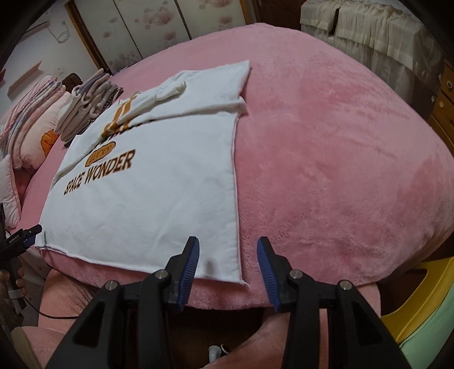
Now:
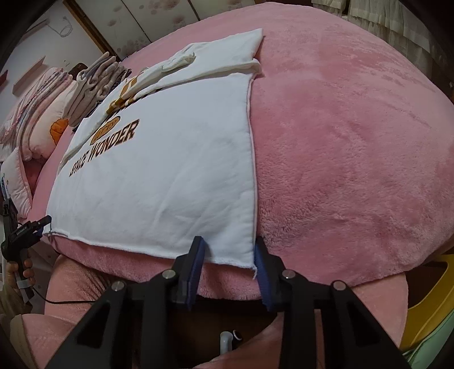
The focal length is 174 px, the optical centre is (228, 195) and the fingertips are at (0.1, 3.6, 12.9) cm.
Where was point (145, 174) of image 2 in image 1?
[144, 203]
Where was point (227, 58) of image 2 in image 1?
[216, 95]
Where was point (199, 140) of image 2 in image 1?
[192, 177]
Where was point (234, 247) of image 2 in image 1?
[222, 267]
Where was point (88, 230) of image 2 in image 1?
[88, 250]
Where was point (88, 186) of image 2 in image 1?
[87, 209]
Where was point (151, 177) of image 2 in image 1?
[150, 207]
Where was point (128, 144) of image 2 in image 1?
[126, 173]
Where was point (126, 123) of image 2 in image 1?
[123, 151]
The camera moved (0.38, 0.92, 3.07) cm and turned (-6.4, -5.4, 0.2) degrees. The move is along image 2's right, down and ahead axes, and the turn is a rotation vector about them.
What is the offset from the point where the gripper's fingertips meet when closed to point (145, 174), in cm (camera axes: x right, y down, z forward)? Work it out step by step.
In image 1: (144, 203)
Lens distortion: small
Corrected for the turn = (144, 203) rotated by (6.4, 5.4, -0.2) degrees = (163, 184)
Disparity in x = 163 - 145 = 18 px
Pixels from centre = 163 - 228 = -65 px
Depth = (focal length * move right - pixels from centre * move ahead) / disparity = (174 * 0.38 - (-65) * 3.07) / 18 = (66.12 - (-199.55)) / 18 = 265.67 / 18 = 14.8 cm
Right of the camera ~ -7.7 cm
Down from the camera ~ -2.0 cm
Offset = (right, down, depth) - fingertips = (-7.7, -2.0, 14.8) - (0.1, 3.6, 12.9) = (-7.8, -5.6, 1.9) cm
Would the fingertips close on that exact spot? no
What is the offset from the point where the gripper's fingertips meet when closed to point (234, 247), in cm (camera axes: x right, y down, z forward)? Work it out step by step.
In image 1: (222, 267)
Lens distortion: small
Corrected for the turn = (222, 267) rotated by (6.4, 5.4, -0.2) degrees = (239, 245)
Disparity in x = 239 - 234 = 5 px, too small to triangulate
Depth ~ 10.5 cm
Right of the camera ~ 0.4 cm
Down from the camera ~ 3.3 cm
Offset = (right, down, depth) - fingertips = (0.4, 3.3, 10.5) - (0.1, 3.6, 12.9) = (0.3, -0.3, -2.4) cm
Would the fingertips close on that exact spot? yes
